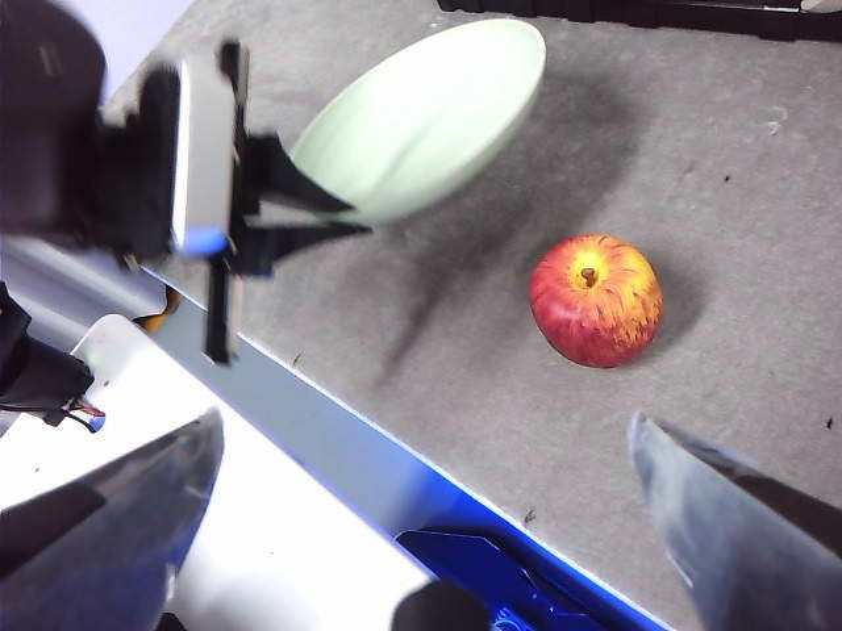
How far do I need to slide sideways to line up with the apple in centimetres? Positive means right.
8.7

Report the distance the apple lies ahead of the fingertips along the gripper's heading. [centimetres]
17.5

